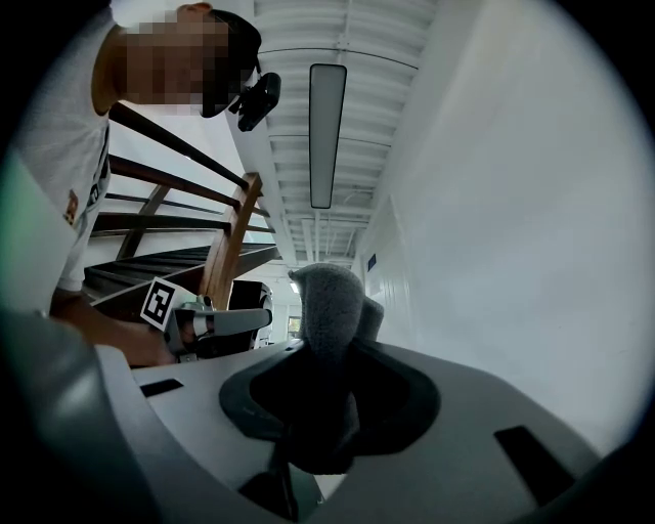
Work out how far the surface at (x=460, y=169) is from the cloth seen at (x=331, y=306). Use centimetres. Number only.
81.6
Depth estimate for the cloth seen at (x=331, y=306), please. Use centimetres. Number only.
9.5
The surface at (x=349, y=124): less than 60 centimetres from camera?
Nope.
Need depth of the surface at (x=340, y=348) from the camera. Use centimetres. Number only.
9.1
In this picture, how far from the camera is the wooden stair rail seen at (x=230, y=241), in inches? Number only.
37.9
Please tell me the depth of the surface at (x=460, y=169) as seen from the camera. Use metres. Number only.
0.492
